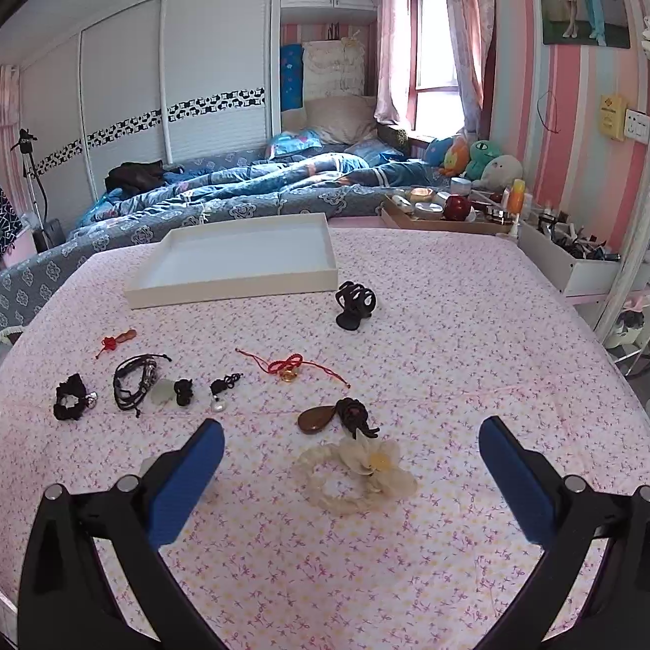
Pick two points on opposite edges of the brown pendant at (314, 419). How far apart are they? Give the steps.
Physical size: about 3.7 cm
Endpoints: (299, 427), (336, 409)
Size in the image = sqrt((336 - 299)^2 + (427 - 409)^2) = 41 px
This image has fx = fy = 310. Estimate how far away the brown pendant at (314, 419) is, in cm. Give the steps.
Distance = focal length * physical size / size in the image = 310 * 3.7 / 41 = 28.0 cm
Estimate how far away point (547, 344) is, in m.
0.353
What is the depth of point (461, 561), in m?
0.167
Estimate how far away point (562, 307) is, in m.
0.412
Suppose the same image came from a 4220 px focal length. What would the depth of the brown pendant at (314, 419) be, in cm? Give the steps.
Distance = focal length * physical size / size in the image = 4220 * 3.7 / 41 = 380.8 cm
